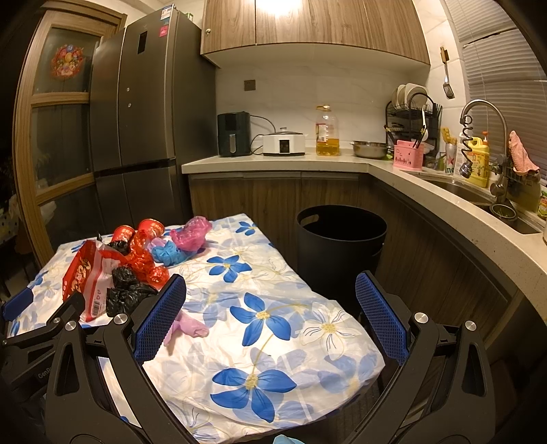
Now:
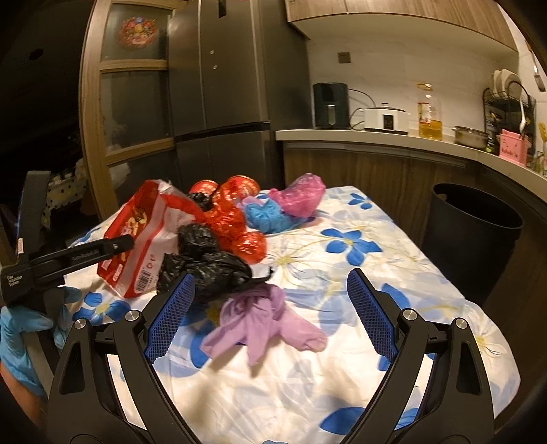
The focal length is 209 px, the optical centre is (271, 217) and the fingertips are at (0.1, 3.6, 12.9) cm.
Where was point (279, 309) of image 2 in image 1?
[179, 314]
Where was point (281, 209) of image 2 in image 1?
[177, 248]
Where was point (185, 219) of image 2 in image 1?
[114, 263]
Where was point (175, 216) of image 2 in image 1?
[108, 263]
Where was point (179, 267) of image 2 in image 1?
[117, 295]
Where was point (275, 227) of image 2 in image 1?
[174, 261]
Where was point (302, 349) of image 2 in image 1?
[194, 336]
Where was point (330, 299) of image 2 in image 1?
[209, 306]
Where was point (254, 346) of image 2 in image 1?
[166, 337]
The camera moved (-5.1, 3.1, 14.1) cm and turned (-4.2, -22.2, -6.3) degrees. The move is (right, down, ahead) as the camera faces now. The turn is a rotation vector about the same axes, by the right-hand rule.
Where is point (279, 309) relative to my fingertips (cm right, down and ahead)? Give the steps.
In image 1: (179, 314)
Lens distortion: too large to triangulate
Depth ≈ 18.5 cm
Right of the camera ≈ 0.8 cm
Down from the camera ≈ 8.8 cm
Offset = (right, down, depth) - fingertips = (0.8, 8.8, 18.5) - (0.1, 3.6, 12.9) = (0.7, 5.2, 5.6) cm
Between the fingers? no
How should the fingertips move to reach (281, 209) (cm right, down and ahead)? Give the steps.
In image 1: (177, 248)
Lens distortion: too large to triangulate
Depth ≈ 33.2 cm
Right of the camera = (x - centre x) × depth / focal length = (281 - 271) × 33.2 / 209 = 1.6 cm
Down from the camera = (y - centre y) × depth / focal length = (209 - 217) × 33.2 / 209 = -1.3 cm
Offset = (right, down, depth) - fingertips = (1.6, -1.3, 33.2) - (0.1, 3.6, 12.9) = (1.5, -4.9, 20.3) cm
Between the fingers? no
